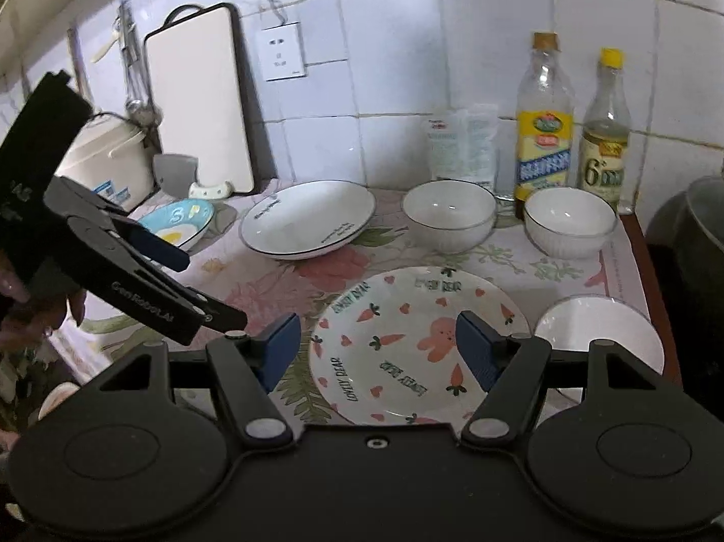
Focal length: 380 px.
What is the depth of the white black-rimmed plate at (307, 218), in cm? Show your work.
Physical size ≈ 20.3 cm
Edges: (239, 237), (376, 203)
Size in the image = √((376 − 239)² + (237 − 203)²) = 141 px
Depth = focal length × physical size / size in the image = 380 × 20.3 / 141 = 54.7 cm
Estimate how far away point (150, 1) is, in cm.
57.2
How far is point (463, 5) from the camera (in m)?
0.440
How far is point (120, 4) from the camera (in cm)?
58.0
